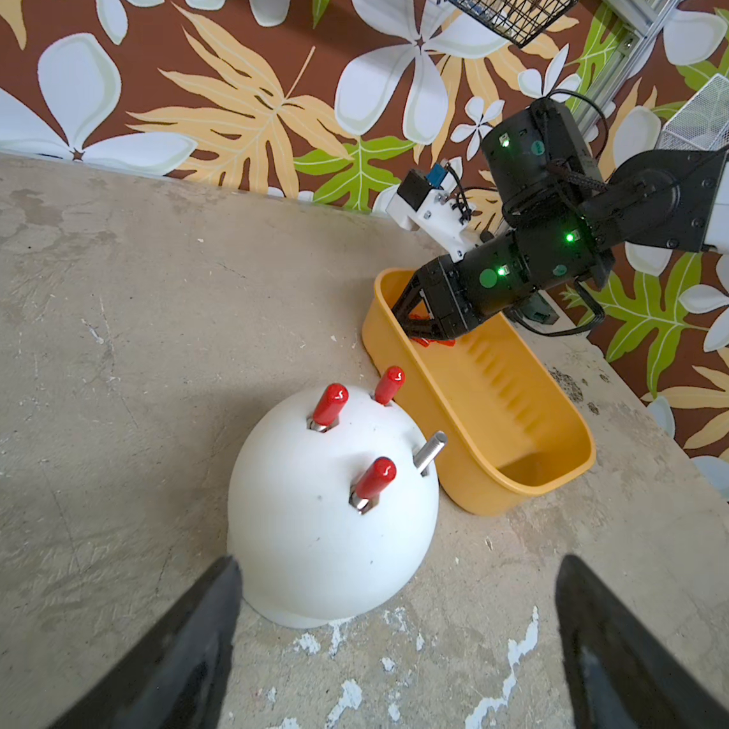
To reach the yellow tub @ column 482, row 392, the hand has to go right.
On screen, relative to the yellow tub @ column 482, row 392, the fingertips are lower.
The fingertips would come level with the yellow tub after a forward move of 34 cm.
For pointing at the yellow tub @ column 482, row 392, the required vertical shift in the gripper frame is down.
